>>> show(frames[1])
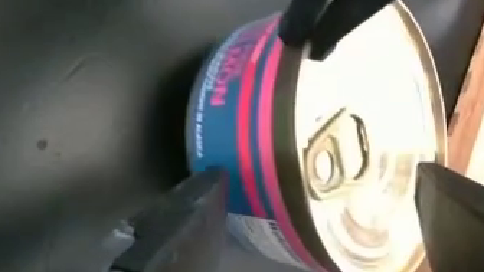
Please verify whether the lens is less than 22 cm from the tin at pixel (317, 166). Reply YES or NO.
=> YES
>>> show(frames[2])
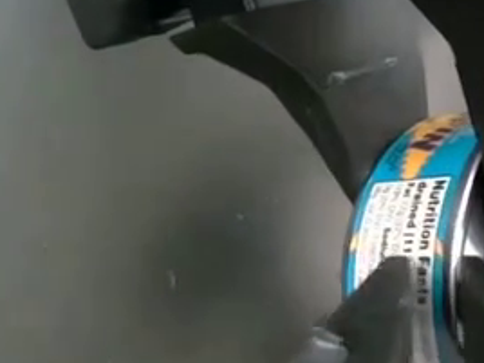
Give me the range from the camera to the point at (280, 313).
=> Maybe 26.2 cm.
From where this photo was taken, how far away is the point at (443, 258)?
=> I'd say 10.3 cm.
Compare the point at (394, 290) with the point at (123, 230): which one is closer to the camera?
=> The point at (394, 290) is closest.
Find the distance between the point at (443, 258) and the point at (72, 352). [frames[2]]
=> It comes to 19.2 cm.
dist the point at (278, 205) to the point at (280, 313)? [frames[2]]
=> approx 5.1 cm
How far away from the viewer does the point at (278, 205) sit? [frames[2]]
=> 28.2 cm.
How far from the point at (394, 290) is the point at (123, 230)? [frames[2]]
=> My estimate is 20.3 cm.
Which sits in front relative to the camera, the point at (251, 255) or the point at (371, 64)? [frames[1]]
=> The point at (371, 64) is closer.
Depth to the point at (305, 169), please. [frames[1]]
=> The point at (305, 169) sits about 11.2 cm away.
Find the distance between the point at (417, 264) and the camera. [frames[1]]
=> Somewhere near 14.3 cm.
